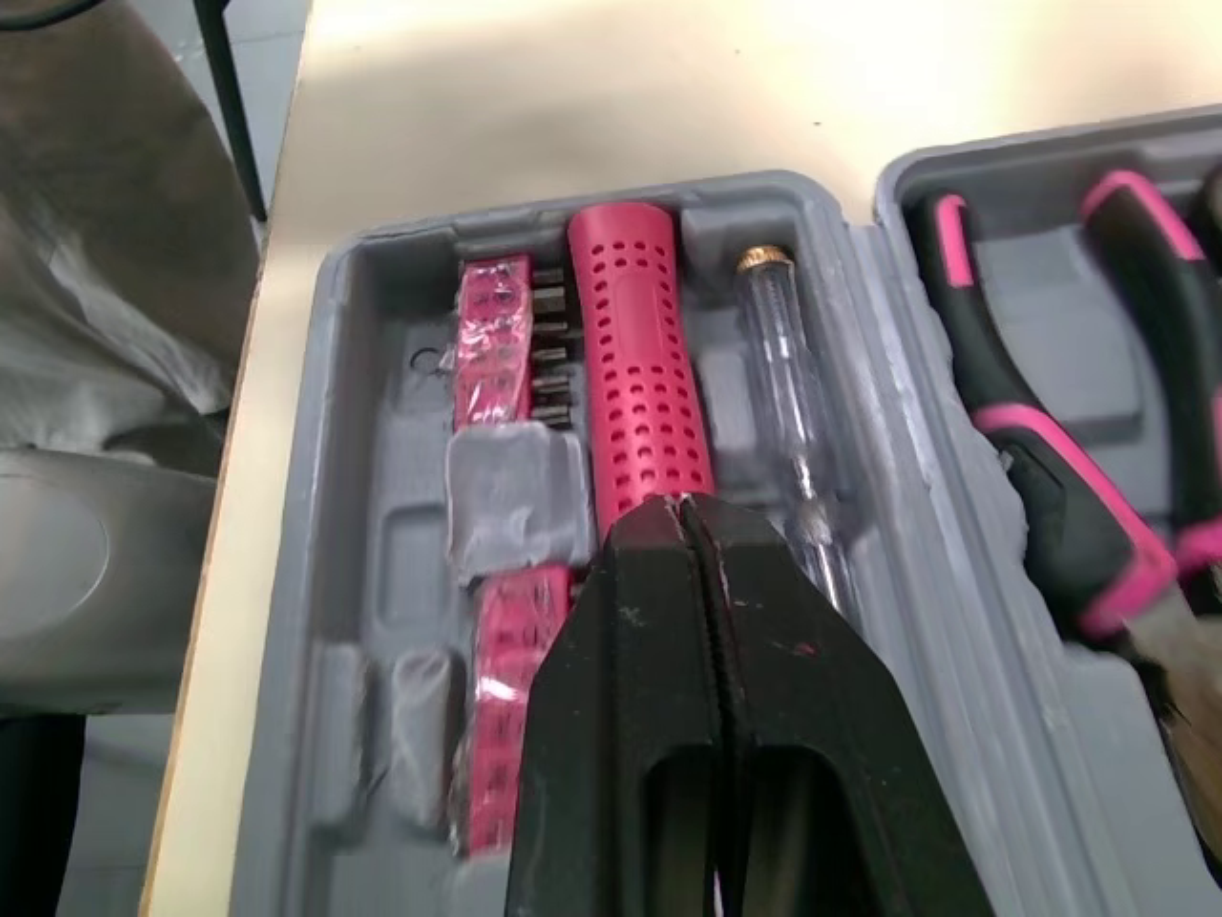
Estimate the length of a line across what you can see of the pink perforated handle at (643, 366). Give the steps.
Actual size ≈ 2.1 cm
Opposite edges: (587, 372), (689, 362)
Size in the image = sqrt((689 - 587)^2 + (372 - 362)^2) = 102 px
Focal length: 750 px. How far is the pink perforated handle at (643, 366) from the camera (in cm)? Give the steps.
Depth = focal length * actual size / size in the image = 750 * 2.1 / 102 = 15.4 cm
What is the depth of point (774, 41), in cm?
21.8
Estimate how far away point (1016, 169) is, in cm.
16.9
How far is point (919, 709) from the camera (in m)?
0.120
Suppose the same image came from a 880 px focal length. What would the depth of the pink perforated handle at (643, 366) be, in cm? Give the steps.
Depth = focal length * actual size / size in the image = 880 * 2.1 / 102 = 18.1 cm
